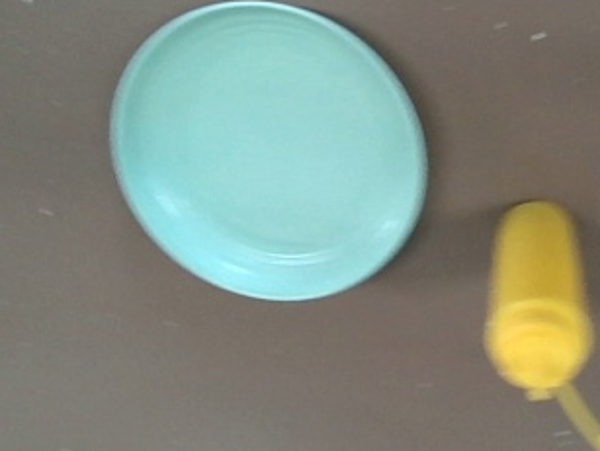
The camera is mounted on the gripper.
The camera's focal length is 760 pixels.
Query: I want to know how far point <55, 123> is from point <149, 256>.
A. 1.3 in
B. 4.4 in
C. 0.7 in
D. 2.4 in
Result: B.
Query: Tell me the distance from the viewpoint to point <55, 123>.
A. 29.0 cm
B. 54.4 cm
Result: B.
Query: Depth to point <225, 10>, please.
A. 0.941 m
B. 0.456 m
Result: B.
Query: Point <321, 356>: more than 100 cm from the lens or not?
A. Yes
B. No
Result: B.
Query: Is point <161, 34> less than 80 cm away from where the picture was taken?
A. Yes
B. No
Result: A.
